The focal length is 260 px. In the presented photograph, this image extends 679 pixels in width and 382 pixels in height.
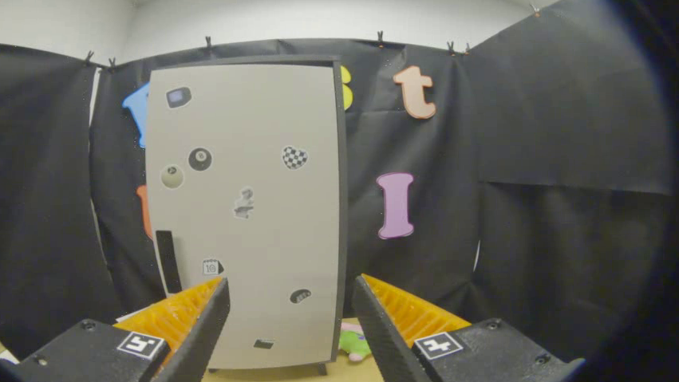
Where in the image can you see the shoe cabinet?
(248, 209)

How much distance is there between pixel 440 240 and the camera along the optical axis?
1.062m

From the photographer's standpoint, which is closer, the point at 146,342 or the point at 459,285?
the point at 146,342

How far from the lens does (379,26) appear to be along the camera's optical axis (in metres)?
1.076

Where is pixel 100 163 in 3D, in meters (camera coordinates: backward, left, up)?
(-0.725, 0.996, 0.122)

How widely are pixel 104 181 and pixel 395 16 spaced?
174.4 cm

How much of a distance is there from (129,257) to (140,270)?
0.081 metres

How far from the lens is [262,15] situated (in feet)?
3.369

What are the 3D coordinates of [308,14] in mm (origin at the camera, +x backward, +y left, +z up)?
(-1045, 104, 1067)

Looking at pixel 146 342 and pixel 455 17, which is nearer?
pixel 146 342

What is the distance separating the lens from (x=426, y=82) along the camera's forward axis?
1.004 metres

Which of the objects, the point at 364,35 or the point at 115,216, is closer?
the point at 115,216

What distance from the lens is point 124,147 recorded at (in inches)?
30.93

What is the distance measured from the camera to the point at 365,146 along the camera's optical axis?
980 millimetres

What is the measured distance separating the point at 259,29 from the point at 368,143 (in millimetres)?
893

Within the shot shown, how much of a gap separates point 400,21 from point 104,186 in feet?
5.730

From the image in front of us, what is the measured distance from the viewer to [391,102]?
3.276 feet

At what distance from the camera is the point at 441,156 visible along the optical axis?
1.050 meters

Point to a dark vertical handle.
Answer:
(167, 261)
